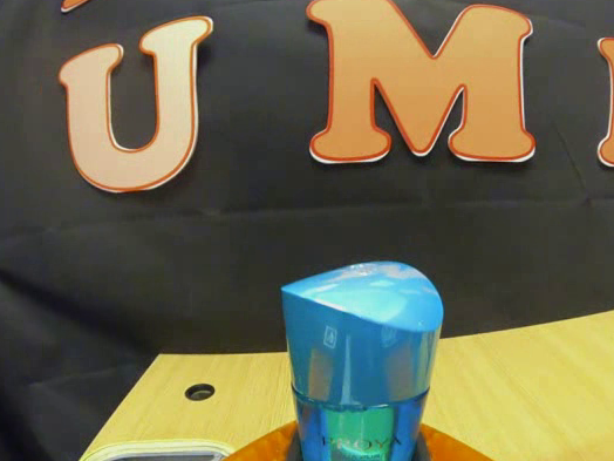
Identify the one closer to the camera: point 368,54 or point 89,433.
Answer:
Point 368,54.
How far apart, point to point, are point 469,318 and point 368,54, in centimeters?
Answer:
57.8 centimetres.
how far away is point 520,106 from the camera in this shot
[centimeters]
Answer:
53.7 centimetres.
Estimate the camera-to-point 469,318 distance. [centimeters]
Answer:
66.6 centimetres.
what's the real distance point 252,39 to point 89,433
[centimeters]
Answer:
104.3 centimetres.
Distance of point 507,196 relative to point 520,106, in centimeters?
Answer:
18.7 centimetres.
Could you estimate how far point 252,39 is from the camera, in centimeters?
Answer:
53.7 centimetres.
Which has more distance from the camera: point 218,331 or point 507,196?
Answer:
Point 218,331.
